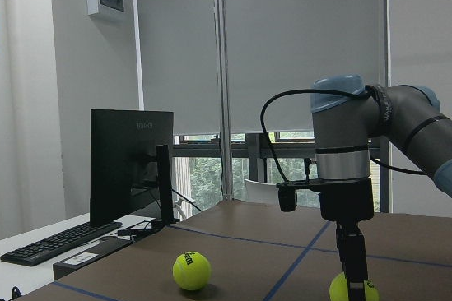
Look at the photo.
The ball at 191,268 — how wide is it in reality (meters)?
It measures about 0.07 m.
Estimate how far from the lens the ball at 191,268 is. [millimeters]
I'd estimate 669 mm.
